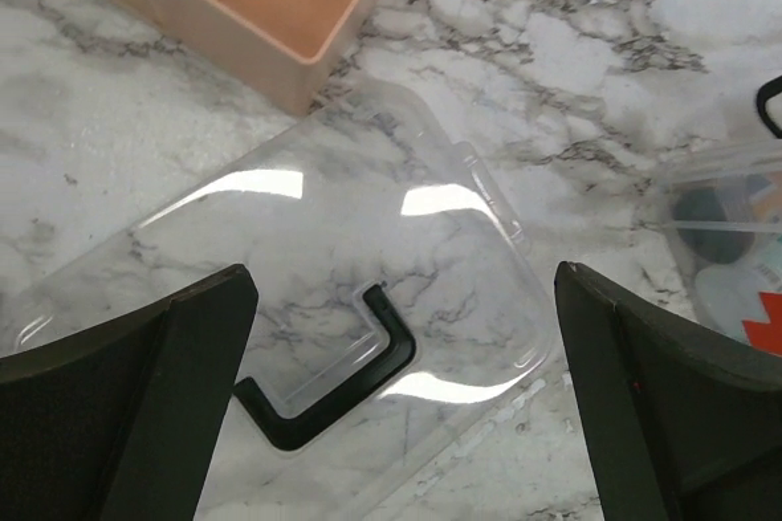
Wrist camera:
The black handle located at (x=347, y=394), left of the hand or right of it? Left
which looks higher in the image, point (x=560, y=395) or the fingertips The fingertips
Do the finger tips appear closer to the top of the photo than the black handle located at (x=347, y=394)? Yes
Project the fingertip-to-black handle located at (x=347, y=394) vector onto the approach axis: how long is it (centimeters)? 0.6 centimetres
